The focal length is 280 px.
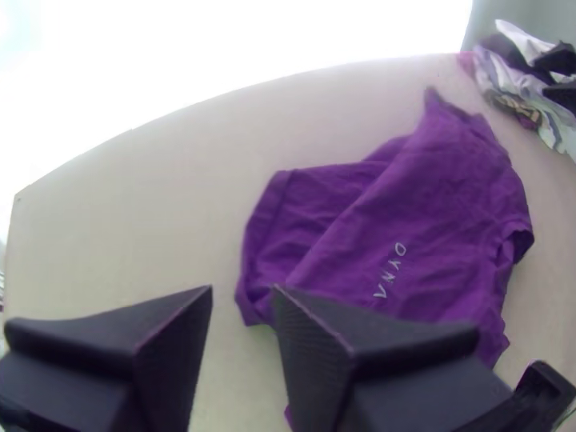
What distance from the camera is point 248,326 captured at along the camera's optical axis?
24.3cm

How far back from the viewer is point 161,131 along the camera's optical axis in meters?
0.381

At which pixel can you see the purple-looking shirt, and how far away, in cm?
(420, 216), 27.5 cm

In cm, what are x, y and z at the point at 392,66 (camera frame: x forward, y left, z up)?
(49.5, -23.4, 31.3)

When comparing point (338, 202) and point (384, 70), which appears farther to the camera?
point (384, 70)

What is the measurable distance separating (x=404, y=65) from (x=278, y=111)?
0.342 metres

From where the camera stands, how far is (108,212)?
304 mm

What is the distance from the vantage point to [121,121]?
0.453m

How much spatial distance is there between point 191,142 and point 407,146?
0.289m

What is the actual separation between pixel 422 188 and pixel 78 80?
2.157ft

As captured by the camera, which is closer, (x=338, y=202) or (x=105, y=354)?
(x=105, y=354)

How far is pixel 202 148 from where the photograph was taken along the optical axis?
14.12 inches

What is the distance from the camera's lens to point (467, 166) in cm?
30.5

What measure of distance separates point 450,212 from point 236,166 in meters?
0.266

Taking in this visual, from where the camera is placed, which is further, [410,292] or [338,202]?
[338,202]

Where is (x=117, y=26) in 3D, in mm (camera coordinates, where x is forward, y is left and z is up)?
(376, 319, 389)

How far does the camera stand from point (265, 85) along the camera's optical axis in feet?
1.436

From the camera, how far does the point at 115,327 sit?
1.85 inches
